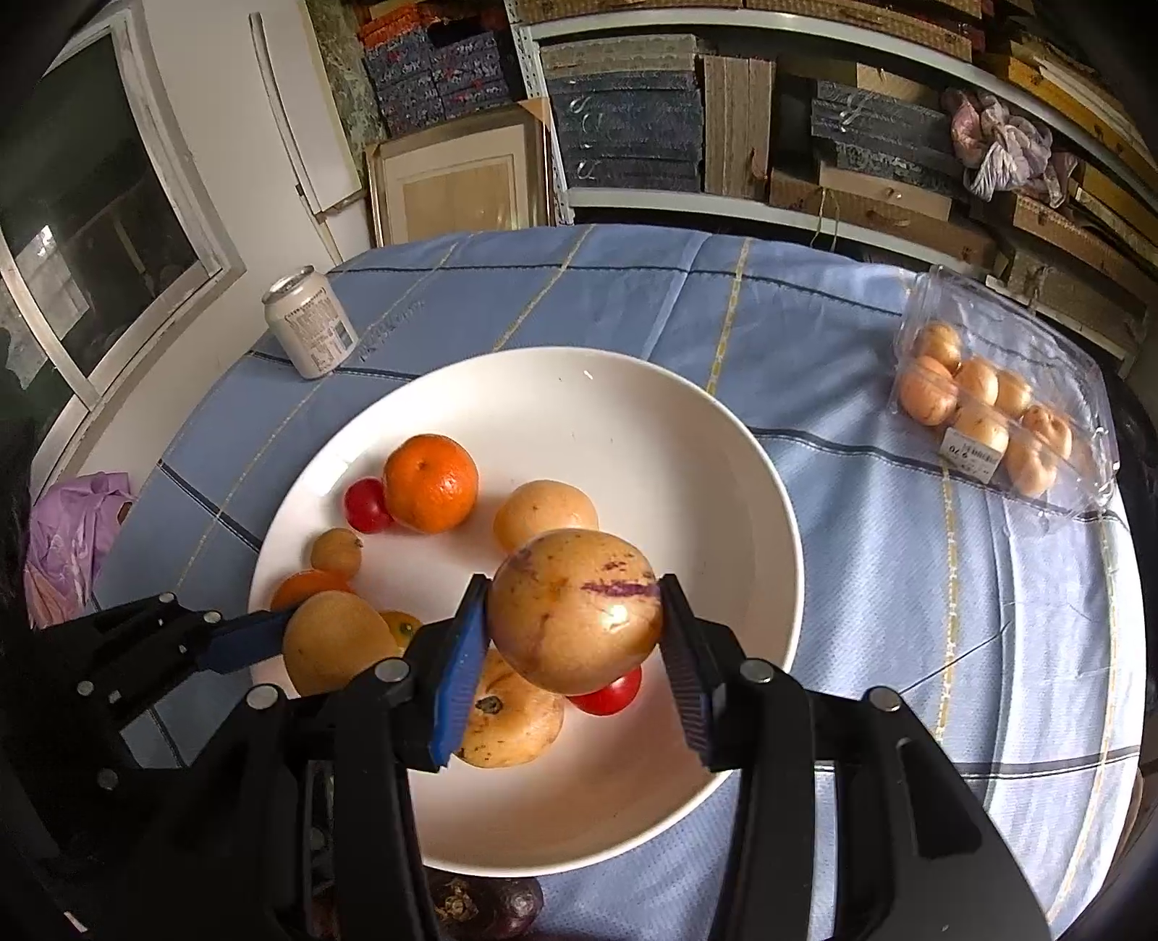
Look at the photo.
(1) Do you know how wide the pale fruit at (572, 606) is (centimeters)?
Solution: 4.3
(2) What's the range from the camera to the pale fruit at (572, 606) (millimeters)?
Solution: 95
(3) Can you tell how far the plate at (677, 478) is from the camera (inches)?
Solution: 8.2
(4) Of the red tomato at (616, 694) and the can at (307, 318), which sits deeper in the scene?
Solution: can
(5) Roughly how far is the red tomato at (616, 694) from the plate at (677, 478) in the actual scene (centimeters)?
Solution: 10.8
